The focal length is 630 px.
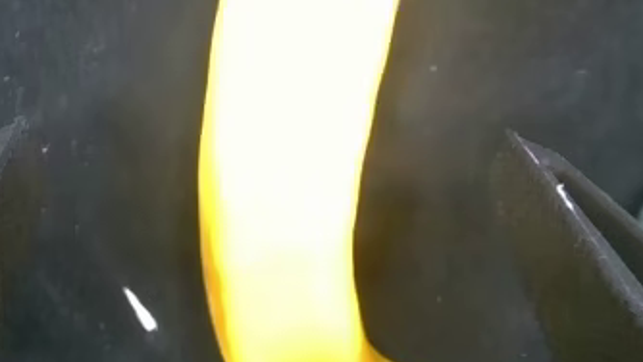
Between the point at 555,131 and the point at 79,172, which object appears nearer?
the point at 79,172

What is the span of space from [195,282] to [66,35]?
0.230 ft

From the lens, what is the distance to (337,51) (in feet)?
0.389

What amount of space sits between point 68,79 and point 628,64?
0.136m

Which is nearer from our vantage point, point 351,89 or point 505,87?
point 351,89

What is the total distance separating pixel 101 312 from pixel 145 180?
1.55 inches

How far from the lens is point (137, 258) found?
5.99 inches

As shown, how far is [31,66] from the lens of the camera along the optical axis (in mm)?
126

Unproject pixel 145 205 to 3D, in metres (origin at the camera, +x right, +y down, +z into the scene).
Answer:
(-0.043, 0.006, 0.147)

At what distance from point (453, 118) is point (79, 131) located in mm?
90

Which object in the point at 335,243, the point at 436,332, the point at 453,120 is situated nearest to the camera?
the point at 335,243

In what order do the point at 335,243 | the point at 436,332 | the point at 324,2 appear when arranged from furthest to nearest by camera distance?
the point at 436,332
the point at 335,243
the point at 324,2

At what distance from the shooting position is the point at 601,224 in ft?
0.336

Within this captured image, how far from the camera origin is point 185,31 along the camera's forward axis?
0.133 metres

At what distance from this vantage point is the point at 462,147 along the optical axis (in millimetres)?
166

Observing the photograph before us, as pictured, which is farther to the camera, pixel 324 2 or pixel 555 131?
pixel 555 131

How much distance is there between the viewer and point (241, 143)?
0.401 feet

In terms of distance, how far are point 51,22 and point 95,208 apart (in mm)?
45

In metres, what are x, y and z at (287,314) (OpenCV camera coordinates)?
(-0.008, 0.029, 0.137)

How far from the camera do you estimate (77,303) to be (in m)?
0.152

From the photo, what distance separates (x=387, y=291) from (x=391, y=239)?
16 millimetres

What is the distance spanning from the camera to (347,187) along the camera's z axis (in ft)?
0.434

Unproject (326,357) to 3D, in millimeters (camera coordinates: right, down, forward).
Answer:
(1, 39, 142)
